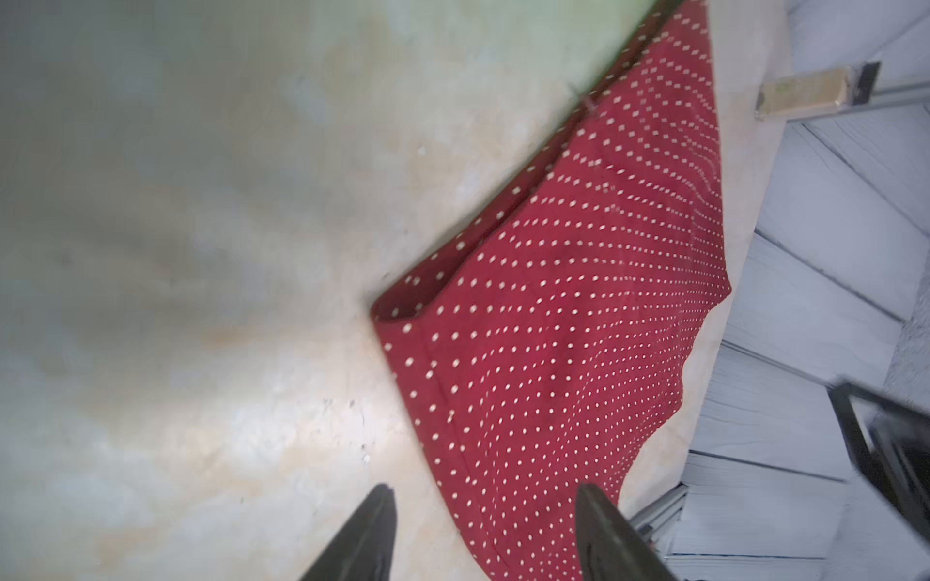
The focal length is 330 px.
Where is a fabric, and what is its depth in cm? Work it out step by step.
Pixel: (537, 329)
Endpoints: (444, 499), (708, 38)
Size in pixels = sqrt((708 - 444)^2 + (499 - 38)^2) = 531 px
Real size ≈ 38.8 cm
Distance from the camera = focal length * real size / size in pixels = 330 * 38.8 / 531 = 24.1 cm
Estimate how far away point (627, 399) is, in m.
0.35
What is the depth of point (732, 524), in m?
0.64
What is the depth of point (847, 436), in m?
0.25
